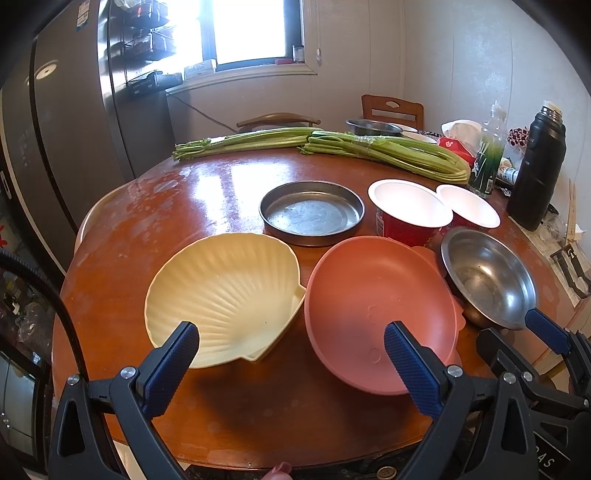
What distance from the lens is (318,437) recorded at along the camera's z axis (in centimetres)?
12.0

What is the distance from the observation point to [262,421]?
13.0 centimetres

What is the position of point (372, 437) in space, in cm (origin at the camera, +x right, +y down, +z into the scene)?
(5.6, 12.8, 11.6)

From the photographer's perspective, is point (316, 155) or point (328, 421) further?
point (316, 155)

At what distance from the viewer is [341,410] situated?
13.5 centimetres

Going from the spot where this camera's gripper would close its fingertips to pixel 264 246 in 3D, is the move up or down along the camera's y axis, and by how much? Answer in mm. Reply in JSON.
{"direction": "up", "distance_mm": 47}

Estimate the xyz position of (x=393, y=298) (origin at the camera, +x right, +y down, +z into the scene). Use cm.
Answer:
(9.5, 3.8, 19.7)

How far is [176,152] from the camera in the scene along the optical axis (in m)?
0.519

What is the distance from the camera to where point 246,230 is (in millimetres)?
289

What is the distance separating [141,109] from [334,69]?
3.628ft

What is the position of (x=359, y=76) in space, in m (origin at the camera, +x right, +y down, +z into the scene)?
(0.421, -1.144, 1.047)

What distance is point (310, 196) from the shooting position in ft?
1.110

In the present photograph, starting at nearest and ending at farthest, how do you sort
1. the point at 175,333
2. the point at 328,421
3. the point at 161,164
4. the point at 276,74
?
the point at 175,333 → the point at 328,421 → the point at 161,164 → the point at 276,74

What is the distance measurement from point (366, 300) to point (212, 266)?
0.509 ft

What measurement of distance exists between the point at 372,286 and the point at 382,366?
8.0 centimetres

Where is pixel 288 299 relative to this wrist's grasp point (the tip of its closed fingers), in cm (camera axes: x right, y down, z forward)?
(-0.4, 0.2, 6.7)

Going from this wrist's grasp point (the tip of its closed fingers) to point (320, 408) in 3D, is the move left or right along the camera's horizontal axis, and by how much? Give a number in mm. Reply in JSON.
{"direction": "right", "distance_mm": 20}

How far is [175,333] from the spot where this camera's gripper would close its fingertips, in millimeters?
67

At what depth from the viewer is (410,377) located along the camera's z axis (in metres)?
0.077

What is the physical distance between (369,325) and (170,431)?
18.9cm

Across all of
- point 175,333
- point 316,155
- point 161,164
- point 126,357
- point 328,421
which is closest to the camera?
point 175,333

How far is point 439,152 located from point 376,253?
0.365m

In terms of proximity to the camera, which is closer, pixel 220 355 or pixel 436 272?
pixel 220 355

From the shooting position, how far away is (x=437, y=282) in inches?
7.18

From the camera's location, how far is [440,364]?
6.8 centimetres

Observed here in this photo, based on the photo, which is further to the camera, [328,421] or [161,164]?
[161,164]

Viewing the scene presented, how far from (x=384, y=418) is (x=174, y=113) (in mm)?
1586
